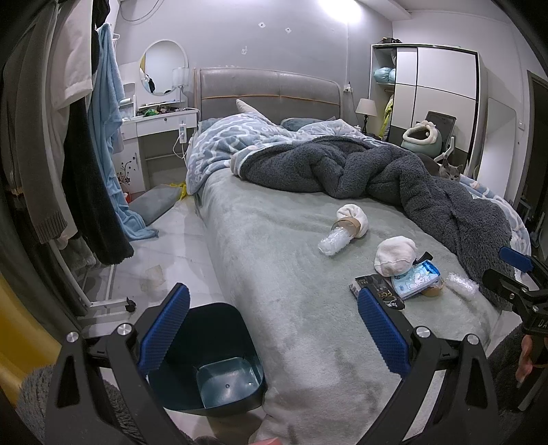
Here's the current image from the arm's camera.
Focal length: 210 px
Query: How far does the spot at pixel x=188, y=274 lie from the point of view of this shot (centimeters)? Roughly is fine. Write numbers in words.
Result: eighty-nine centimetres
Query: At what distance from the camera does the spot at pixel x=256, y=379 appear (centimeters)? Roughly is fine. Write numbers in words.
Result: fifty centimetres
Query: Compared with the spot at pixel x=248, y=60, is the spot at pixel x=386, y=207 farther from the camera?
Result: nope
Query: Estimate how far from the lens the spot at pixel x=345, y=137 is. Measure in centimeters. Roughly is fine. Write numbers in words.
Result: sixty-six centimetres
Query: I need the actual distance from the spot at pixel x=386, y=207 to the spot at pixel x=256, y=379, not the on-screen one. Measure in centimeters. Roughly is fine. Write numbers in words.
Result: sixty-three centimetres
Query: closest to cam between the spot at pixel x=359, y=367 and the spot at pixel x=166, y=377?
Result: the spot at pixel x=359, y=367
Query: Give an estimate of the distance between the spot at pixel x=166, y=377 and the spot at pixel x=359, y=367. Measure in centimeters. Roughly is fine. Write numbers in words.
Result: forty-two centimetres
